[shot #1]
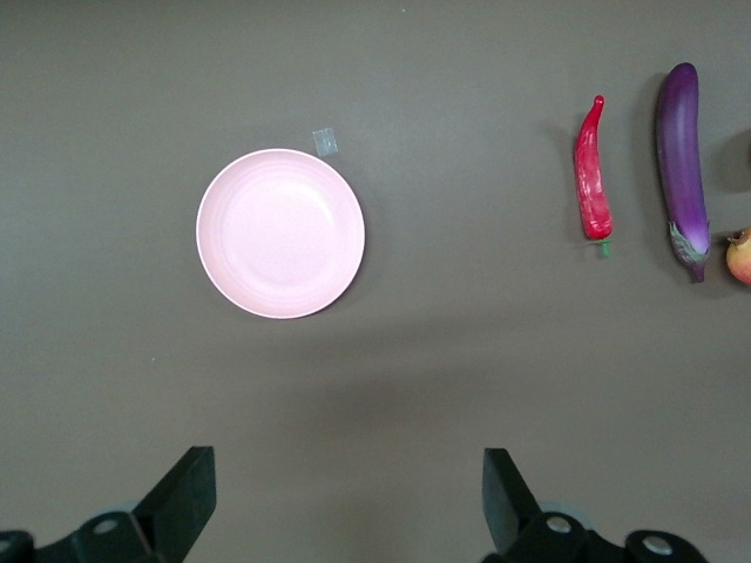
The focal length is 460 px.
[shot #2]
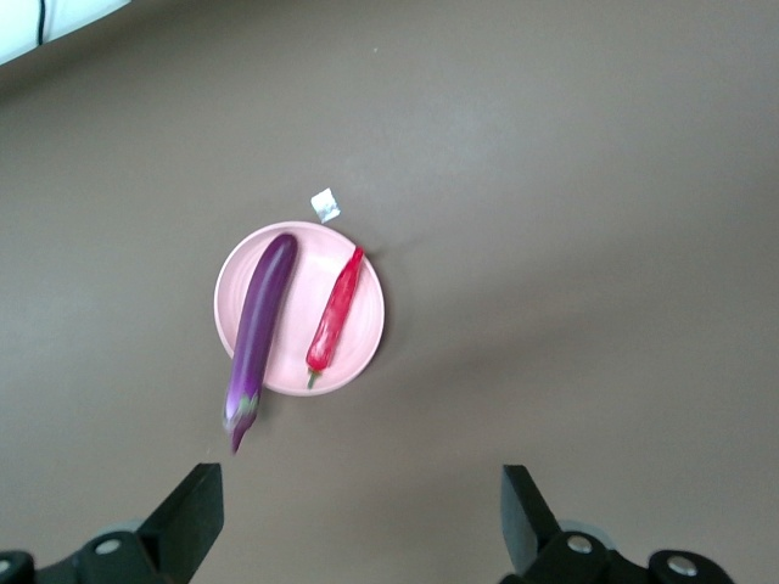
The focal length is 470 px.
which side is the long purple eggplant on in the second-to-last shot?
Right.
